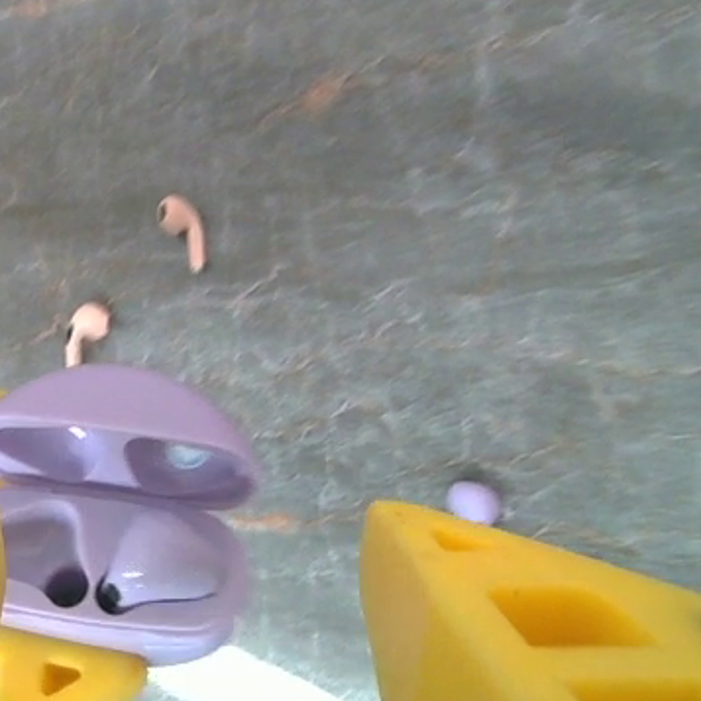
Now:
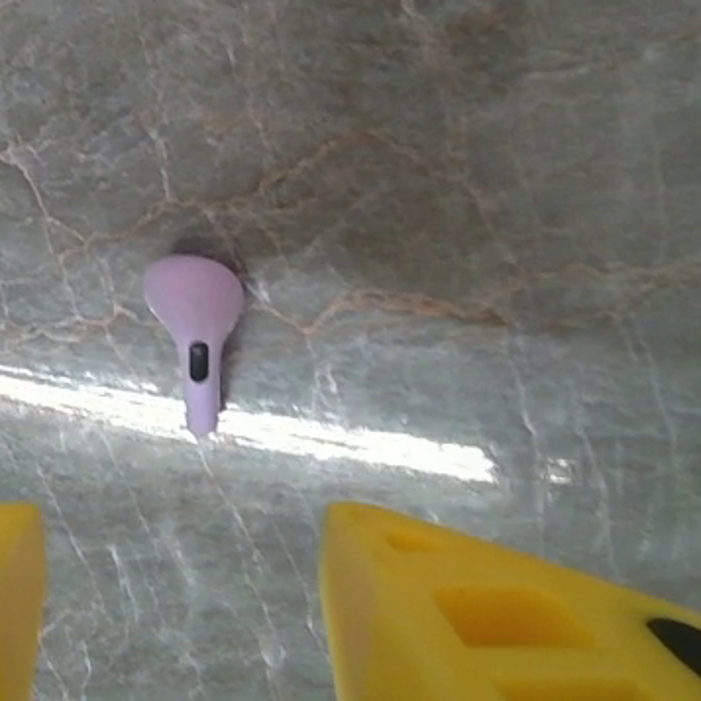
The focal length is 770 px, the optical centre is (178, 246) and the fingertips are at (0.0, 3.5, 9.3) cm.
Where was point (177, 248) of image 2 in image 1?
[465, 480]
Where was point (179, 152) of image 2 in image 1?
[476, 433]
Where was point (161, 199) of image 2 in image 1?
[462, 454]
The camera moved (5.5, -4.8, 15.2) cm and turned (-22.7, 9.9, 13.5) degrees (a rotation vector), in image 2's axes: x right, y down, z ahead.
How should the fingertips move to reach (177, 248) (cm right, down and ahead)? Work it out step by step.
In image 1: (465, 480)
Lens distortion: small
With the camera's turn undone = (465, 480) rotated by (22.7, -9.9, -13.5) degrees = (324, 113)
Parallax in x = 324 - 177 = 147 px
Pixels from centre = 324 - 178 = 146 px
Depth = (focal length * move right - pixels from centre * move ahead) / parallax = (770 * 5.5 - 146 * 15.2) / 147 = (4235 - 2219.2) / 147 = 2015.8 / 147 = 13.7 cm
Right of the camera = (x - centre x) * depth / focal length = (177 - 178) * 13.7 / 770 = 0.0 cm
Down from the camera = (y - centre y) * depth / focal length = (248 - 246) * 13.7 / 770 = 0.0 cm
Offset = (right, down, depth) - fingertips = (0.0, 0.0, 13.7) - (0.0, 3.5, 9.3) = (0.0, -3.5, 4.4) cm
Is that point where the fingertips would close? no
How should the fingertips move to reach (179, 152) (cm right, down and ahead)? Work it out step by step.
In image 1: (476, 433)
Lens distortion: small
With the camera's turn undone = (476, 433) rotated by (22.7, -9.9, -13.5) degrees = (329, 68)
Parallax in x = 329 - 179 = 150 px
Pixels from centre = 329 - 178 = 151 px
Depth = (focal length * move right - pixels from centre * move ahead) / parallax = (770 * 5.5 - 151 * 15.2) / 150 = (4235 - 2295.2) / 150 = 1939.8 / 150 = 12.9 cm
Right of the camera = (x - centre x) * depth / focal length = (179 - 178) * 12.9 / 770 = 0.0 cm
Down from the camera = (y - centre y) * depth / focal length = (152 - 246) * 12.9 / 770 = -1.6 cm
Offset = (right, down, depth) - fingertips = (0.0, -1.6, 12.9) - (0.0, 3.5, 9.3) = (0.0, -5.1, 3.6) cm
Is that point where the fingertips would close? no
